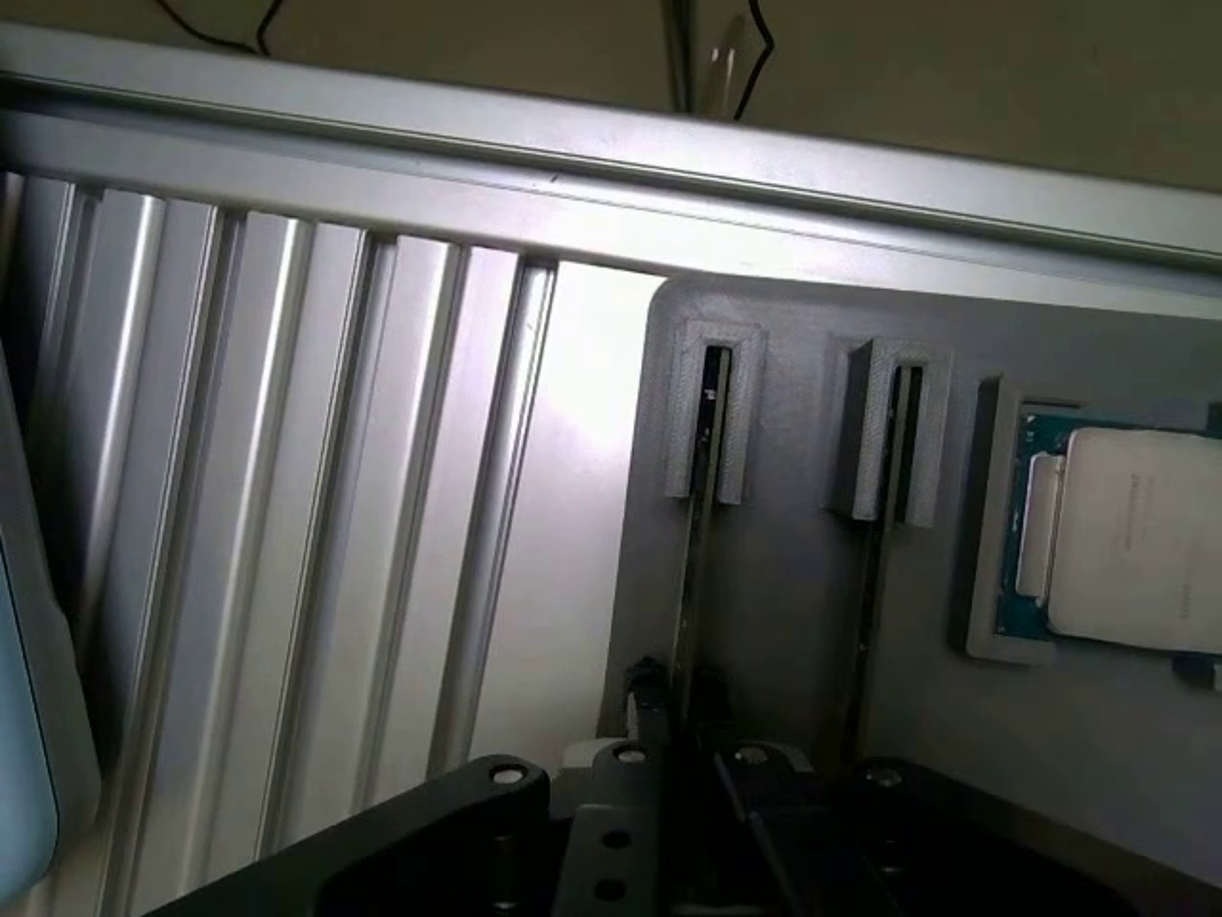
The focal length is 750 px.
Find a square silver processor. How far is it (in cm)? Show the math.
Position in the image: (1135, 581)
Edges: (1133, 645), (1143, 431)
Apparent size = √((1143 - 1133)² + (645 - 431)²) = 214 px
Actual size ≈ 4.1 cm
Distance from the camera = focal length · actual size / apparent size = 750 · 4.1 / 214 = 14.4 cm
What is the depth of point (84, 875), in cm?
19.1
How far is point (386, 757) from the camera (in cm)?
18.5
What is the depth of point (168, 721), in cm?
18.9
